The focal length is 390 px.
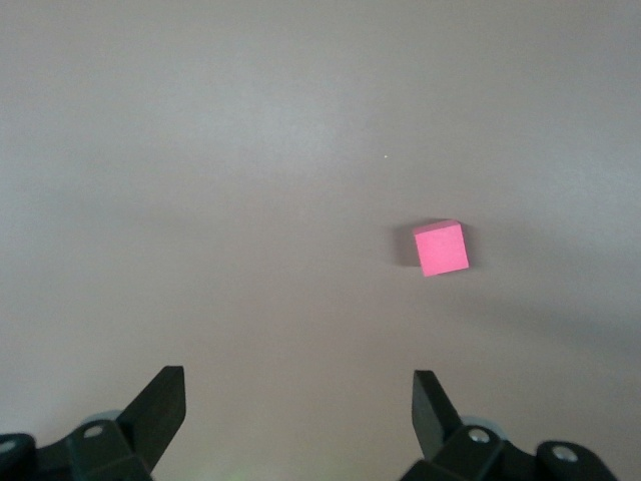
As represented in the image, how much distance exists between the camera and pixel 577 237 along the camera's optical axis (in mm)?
531

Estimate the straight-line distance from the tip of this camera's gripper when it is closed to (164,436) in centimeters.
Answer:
5.5

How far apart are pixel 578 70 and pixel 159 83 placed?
0.596 meters

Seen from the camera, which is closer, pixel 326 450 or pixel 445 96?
pixel 445 96

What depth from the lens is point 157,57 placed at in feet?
1.957

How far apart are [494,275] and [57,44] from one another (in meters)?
0.774

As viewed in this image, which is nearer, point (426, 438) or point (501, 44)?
point (426, 438)

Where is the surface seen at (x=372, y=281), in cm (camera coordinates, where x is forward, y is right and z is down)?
(59.4, 7.4, 5.5)

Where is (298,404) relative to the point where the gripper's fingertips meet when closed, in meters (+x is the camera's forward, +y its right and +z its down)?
(0.488, -0.031, 0.207)

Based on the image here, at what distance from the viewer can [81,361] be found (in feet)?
2.364

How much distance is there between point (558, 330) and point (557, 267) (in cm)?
9.3

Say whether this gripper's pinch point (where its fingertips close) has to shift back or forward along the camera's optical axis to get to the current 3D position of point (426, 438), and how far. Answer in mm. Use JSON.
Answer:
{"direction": "back", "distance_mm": 36}

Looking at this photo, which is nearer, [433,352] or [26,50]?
[433,352]

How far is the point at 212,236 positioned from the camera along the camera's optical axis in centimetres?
63.0

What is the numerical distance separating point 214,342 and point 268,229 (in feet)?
0.723

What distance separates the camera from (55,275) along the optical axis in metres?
0.699

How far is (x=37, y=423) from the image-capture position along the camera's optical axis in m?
0.765

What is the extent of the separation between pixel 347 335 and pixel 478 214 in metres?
0.268

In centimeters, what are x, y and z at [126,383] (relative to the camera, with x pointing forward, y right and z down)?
(71.0, -36.3, 25.5)

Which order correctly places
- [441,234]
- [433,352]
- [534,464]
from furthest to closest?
[433,352]
[441,234]
[534,464]

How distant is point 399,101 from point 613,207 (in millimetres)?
322

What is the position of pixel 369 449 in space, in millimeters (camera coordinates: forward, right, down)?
(643, 76, 341)

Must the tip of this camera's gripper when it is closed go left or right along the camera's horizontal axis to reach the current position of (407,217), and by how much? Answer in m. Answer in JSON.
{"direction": "right", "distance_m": 0.132}

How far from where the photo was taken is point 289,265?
2.013 feet

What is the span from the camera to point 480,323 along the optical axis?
574mm

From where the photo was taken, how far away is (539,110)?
513 mm

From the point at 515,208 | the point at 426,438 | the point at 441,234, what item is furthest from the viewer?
the point at 515,208
